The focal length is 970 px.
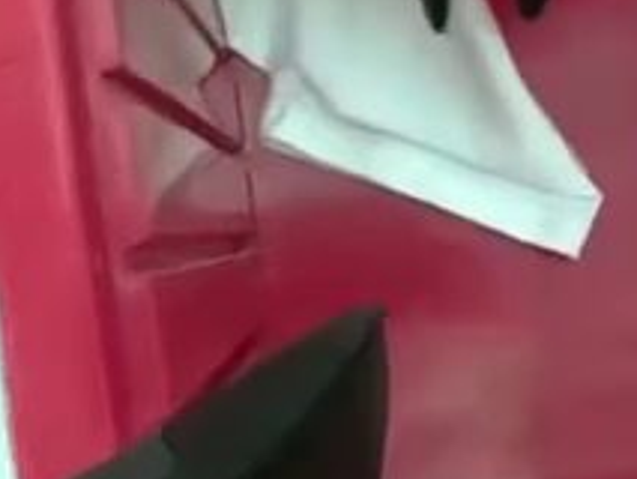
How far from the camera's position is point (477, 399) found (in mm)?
348

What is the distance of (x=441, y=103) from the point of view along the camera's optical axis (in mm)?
349

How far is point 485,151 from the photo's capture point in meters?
0.343

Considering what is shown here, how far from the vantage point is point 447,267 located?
1.138 feet

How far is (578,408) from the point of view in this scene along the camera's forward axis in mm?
344

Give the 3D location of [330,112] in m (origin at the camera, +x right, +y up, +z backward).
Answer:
(0.006, 0.046, -0.353)

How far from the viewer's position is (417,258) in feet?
1.142

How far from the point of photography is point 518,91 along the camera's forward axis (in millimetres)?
332

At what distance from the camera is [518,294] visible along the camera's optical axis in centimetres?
34.5

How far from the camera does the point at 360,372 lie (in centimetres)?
9.4
